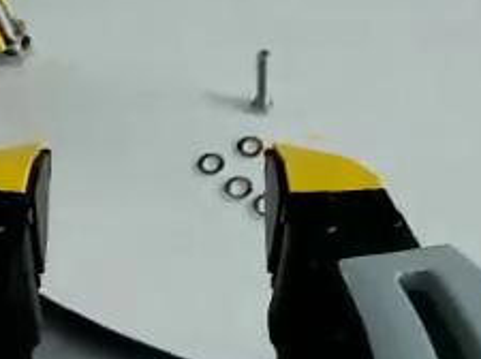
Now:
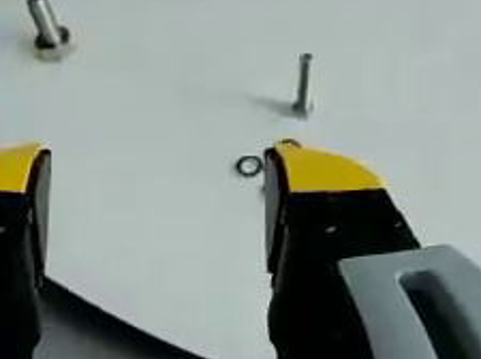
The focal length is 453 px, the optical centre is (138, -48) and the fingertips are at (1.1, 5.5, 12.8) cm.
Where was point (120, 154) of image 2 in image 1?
[85, 156]
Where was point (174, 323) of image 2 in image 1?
[157, 325]
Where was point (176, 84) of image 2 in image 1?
[137, 84]
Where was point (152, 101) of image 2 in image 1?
[115, 102]
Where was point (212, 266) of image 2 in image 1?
[184, 265]
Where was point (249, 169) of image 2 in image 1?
[210, 167]
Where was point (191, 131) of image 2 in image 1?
[153, 131]
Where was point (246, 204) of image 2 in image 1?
[212, 202]
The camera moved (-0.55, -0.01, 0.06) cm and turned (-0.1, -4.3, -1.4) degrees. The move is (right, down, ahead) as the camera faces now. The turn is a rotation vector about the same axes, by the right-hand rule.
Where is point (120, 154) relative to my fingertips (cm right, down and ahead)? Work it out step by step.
In image 1: (85, 156)
Lens distortion: too large to triangulate
Depth by eye: about 31.0 cm
Right of the camera: about -1.3 cm
Down from the camera: about 14.9 cm
Offset = (right, down, depth) - fingertips = (-1.3, 14.9, 31.0) - (1.1, 5.5, 12.8) = (-2.4, 9.4, 18.2) cm
Is that point where the fingertips would close? no
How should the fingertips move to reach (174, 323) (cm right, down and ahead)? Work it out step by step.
In image 1: (157, 325)
Lens distortion: too large to triangulate
Depth by eye: about 19.2 cm
Right of the camera: about 2.0 cm
Down from the camera: about 21.0 cm
Offset = (right, down, depth) - fingertips = (2.0, 21.0, 19.2) - (1.1, 5.5, 12.8) = (0.9, 15.5, 6.4) cm
Is that point where the fingertips would close? no
